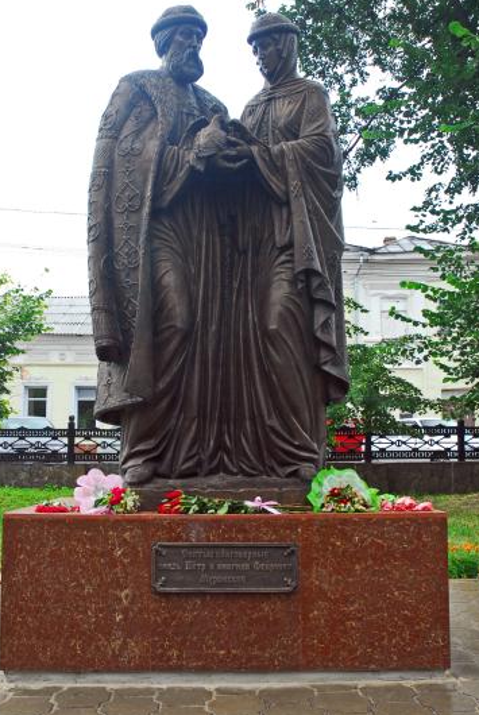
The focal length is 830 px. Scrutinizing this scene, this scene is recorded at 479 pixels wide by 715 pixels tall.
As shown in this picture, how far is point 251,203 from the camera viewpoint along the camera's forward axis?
4.49 meters

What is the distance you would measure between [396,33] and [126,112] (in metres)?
12.1

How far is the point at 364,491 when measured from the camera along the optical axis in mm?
3954

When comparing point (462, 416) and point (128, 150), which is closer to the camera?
point (128, 150)

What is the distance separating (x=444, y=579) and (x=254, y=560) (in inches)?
33.7

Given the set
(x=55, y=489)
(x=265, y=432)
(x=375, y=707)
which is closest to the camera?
(x=375, y=707)

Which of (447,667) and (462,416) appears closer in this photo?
(447,667)

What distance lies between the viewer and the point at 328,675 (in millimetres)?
3674

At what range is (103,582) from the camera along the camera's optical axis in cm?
366

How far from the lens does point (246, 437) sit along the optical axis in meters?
4.28

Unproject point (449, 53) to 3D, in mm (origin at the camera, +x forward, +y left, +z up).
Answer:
(11970, -3041, 4398)

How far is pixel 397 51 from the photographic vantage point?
1498 cm

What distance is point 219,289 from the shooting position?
439 centimetres

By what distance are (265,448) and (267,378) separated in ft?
1.19

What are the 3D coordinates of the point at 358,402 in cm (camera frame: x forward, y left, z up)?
(1353, -193, -74)

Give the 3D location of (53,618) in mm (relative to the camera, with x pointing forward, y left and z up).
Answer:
(3643, 822, -1152)

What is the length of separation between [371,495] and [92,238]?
193 centimetres

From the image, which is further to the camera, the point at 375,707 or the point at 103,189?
the point at 103,189

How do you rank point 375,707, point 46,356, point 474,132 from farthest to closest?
point 46,356 > point 474,132 > point 375,707

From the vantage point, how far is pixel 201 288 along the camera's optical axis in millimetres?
4353

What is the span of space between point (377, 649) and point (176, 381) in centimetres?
160

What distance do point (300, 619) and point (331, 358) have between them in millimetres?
1313

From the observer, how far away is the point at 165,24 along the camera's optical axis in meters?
4.56
